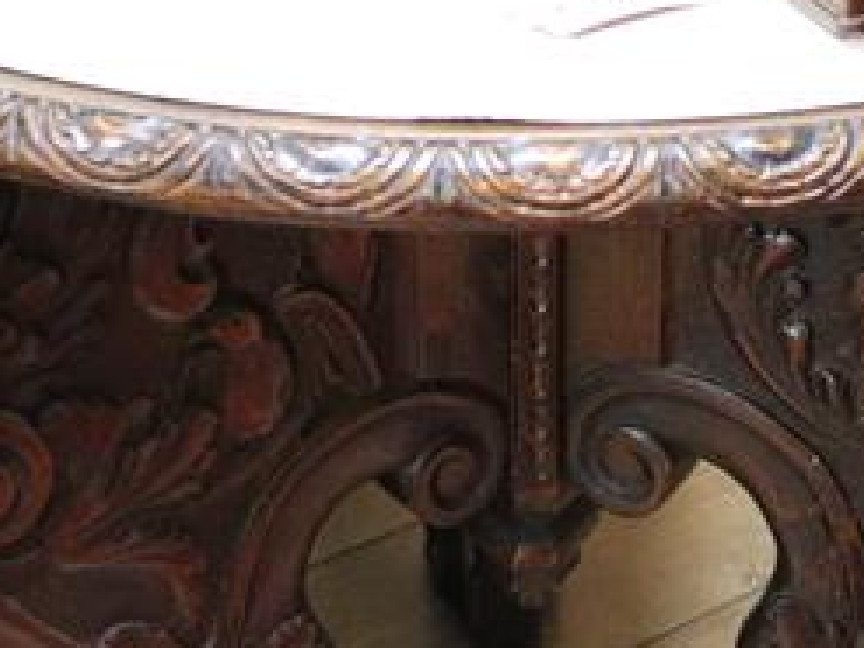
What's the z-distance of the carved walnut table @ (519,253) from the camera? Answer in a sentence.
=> The distance from the camera to the carved walnut table @ (519,253) is 270.1 cm.
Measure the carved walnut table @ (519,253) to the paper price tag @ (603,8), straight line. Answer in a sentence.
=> The actual distance between the carved walnut table @ (519,253) and the paper price tag @ (603,8) is close to 34.4 cm.
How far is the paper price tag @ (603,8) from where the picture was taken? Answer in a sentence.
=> The paper price tag @ (603,8) appears at a camera distance of 238.4 cm.
